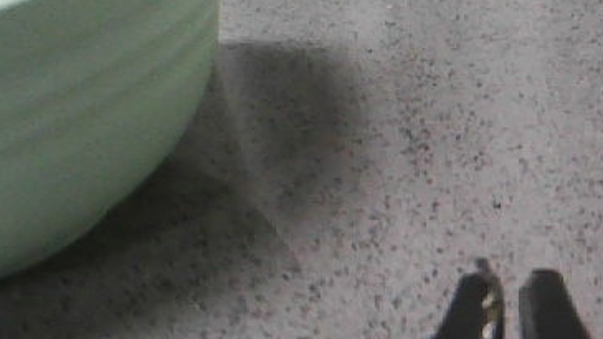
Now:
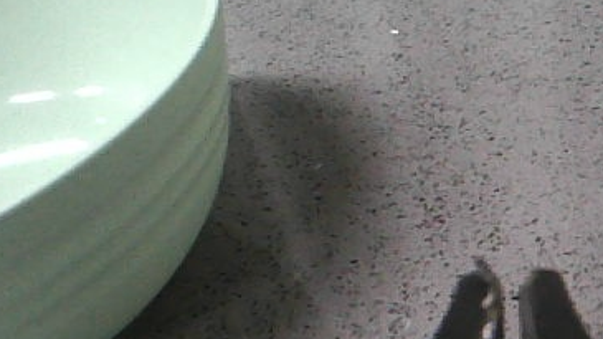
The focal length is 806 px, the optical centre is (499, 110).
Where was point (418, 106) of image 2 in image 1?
[408, 61]
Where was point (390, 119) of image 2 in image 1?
[380, 71]
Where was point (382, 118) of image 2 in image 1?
[372, 70]
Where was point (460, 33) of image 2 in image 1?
[452, 7]
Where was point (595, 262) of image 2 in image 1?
[579, 177]
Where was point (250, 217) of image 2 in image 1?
[236, 147]
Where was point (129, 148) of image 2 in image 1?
out of view
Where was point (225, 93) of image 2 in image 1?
out of view
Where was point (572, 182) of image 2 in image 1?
[558, 117]
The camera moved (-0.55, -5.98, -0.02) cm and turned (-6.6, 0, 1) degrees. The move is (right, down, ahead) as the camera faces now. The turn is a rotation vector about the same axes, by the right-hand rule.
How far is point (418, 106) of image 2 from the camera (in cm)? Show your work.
Same point in image 1: (408, 61)
Lens distortion: small
Without the rotation = (408, 61) rotated by (6.6, 0, -1) degrees = (405, -32)
Parallax in y = -32 - 106 = -138 px
Pixels from centre = -32 - 110 = -142 px
Depth = (focal length * move down - pixels from centre * move ahead) / parallax = (806 * (-5.98) - (-142) * (-0.02)) / (-138) = (-4819.88 - 2.84) / (-138) = -4822.72 / (-138) = 34.9 cm
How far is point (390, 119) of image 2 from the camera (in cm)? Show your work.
Same point in image 1: (380, 71)
Lens distortion: small
Without the rotation = (380, 71) rotated by (6.6, 0, -1) degrees = (377, -21)
Parallax in y = -21 - 119 = -140 px
Pixels from centre = -21 - 110 = -131 px
Depth = (focal length * move down - pixels from centre * move ahead) / parallax = (806 * (-5.98) - (-131) * (-0.02)) / (-140) = (-4819.88 - 2.62) / (-140) = -4822.5 / (-140) = 34.4 cm
